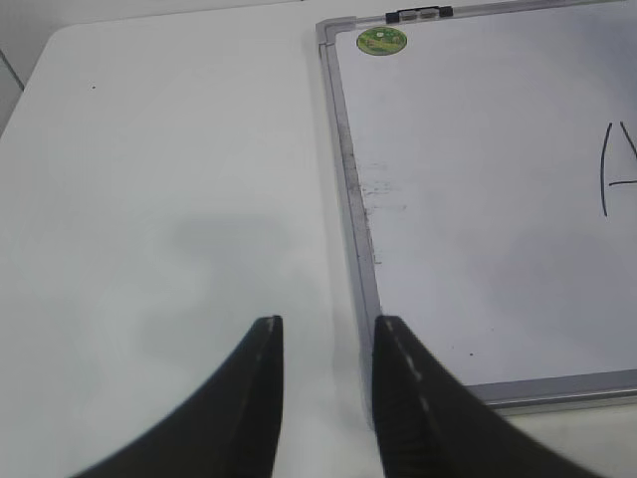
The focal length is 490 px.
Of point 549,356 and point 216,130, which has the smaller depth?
The closer one is point 549,356.

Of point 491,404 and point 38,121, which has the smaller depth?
The closer one is point 491,404.

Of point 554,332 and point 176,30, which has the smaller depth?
The closer one is point 554,332.

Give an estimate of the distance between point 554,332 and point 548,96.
Around 24.6 centimeters, point to point.

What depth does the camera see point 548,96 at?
The camera is 46.5 centimeters from point 548,96.

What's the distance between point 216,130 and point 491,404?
I'd say 33.5 centimeters.

